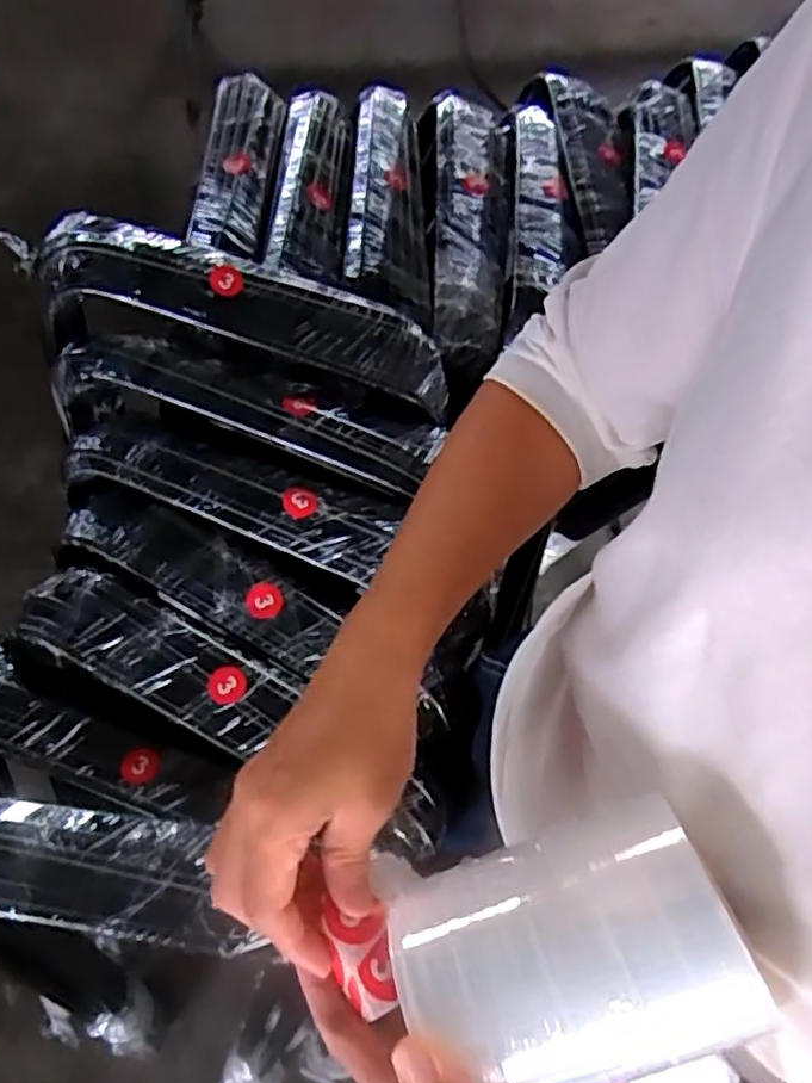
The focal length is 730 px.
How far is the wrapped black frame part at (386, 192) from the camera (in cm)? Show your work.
Opposite edges: (373, 85), (389, 306)
Physical span ~ 20.3 cm
Apparent span = sqrt((389 - 373)**2 + (306 - 85)**2) = 222 px
Depth = focal length * physical span / apparent span = 730 * 20.3 / 222 = 66.8 cm
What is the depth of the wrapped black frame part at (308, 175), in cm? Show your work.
Opposite edges: (328, 94), (298, 275)
Physical span ~ 16.7 cm
Apparent span = sqrt((328 - 298)**2 + (275 - 94)**2) = 183 px
Depth = focal length * physical span / apparent span = 730 * 16.7 / 183 = 66.6 cm
